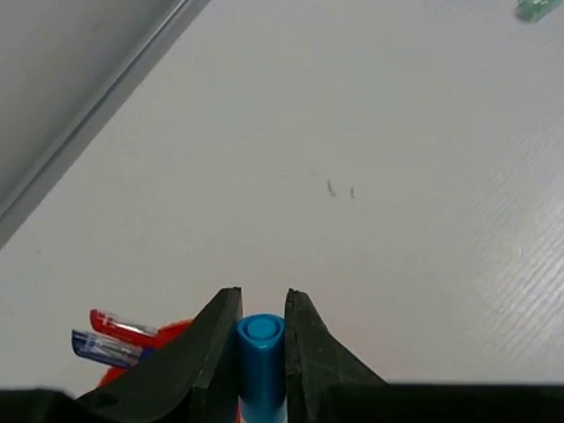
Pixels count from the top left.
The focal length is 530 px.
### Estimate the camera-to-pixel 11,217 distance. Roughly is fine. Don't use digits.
Fifty centimetres.

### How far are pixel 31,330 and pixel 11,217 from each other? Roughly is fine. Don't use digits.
Thirteen centimetres.

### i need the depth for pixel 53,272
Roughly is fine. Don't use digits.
Forty-five centimetres.

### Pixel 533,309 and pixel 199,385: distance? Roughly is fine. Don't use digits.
Twenty-nine centimetres.

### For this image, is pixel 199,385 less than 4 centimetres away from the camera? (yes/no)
No.

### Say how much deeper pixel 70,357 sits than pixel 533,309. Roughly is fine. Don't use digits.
Nine centimetres.

